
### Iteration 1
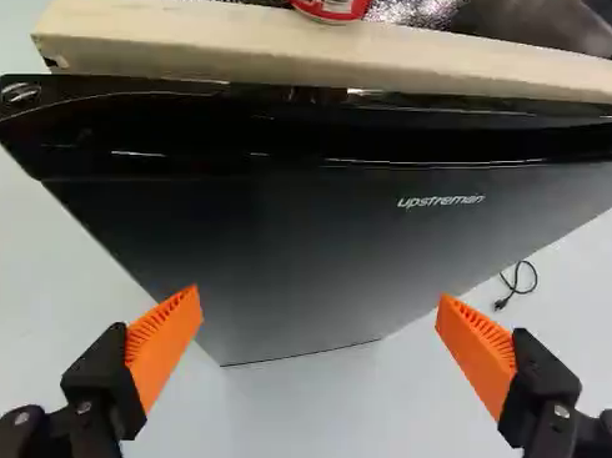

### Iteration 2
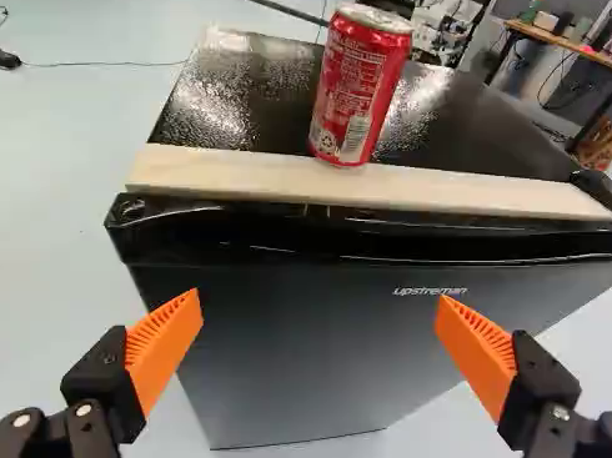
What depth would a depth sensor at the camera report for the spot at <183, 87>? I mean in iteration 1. approx. 6.3 in
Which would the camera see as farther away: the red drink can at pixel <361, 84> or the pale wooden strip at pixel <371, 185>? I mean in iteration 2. the pale wooden strip
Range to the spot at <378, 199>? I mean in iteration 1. approx. 8.5 in
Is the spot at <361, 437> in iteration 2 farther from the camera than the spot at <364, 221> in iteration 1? yes
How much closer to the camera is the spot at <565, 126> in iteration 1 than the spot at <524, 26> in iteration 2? 83.5 in
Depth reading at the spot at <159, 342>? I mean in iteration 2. approx. 5.4 in
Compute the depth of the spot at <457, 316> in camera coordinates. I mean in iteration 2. approx. 6.1 in
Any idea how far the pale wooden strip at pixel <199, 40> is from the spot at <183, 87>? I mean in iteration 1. approx. 1.1 in
